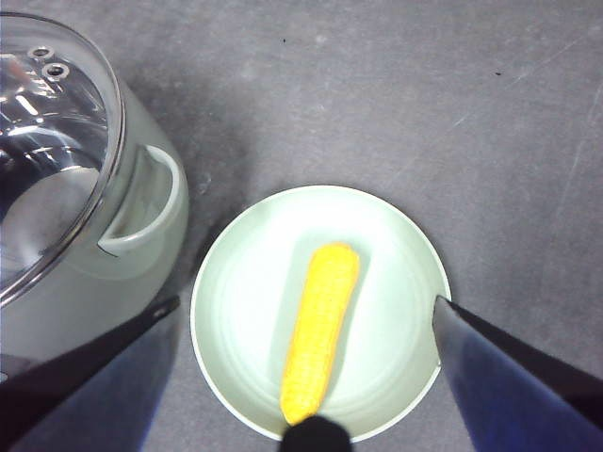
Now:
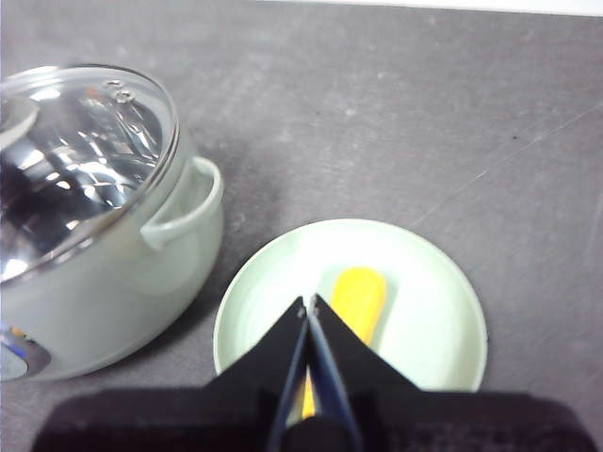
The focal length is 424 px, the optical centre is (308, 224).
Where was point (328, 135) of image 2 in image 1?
[296, 70]
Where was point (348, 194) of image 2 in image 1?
[320, 147]
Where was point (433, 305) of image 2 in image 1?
[405, 275]
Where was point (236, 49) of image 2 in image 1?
out of view
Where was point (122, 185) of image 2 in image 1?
[71, 150]
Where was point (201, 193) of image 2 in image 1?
[161, 180]
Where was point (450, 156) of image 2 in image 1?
[429, 99]
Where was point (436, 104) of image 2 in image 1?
[416, 29]
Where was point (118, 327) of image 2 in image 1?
[92, 328]
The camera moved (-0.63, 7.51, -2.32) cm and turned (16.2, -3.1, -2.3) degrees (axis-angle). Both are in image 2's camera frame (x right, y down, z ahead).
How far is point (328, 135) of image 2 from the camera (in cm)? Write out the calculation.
Same point in image 1: (296, 70)
Lens distortion: small
Without the rotation = (296, 70) rotated by (-16.2, 3.1, 2.3) degrees = (323, 196)
Disparity in y = 196 − 135 = 61 px
Pixels from centre = 196 − 224 = -28 px
Depth = (focal length × move down − pixels from centre × move ahead) / disparity = (424 × 7.51 − (-28) × (-2.32)) / 61 = (3184.24 − 64.96) / 61 = 3119.28 / 61 = 51.1 cm
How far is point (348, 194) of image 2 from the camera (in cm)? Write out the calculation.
Same point in image 1: (320, 147)
Lens distortion: small
Without the rotation = (320, 147) rotated by (-16.2, 3.1, 2.3) degrees = (344, 269)
Disparity in y = 269 − 194 = 75 px
Pixels from centre = 269 − 224 = 45 px
Depth = (focal length × move down − pixels from centre × move ahead) / disparity = (424 × 7.51 − 45 × (-2.32)) / 75 = (3184.24 − (-104.4)) / 75 = 3288.64 / 75 = 43.8 cm
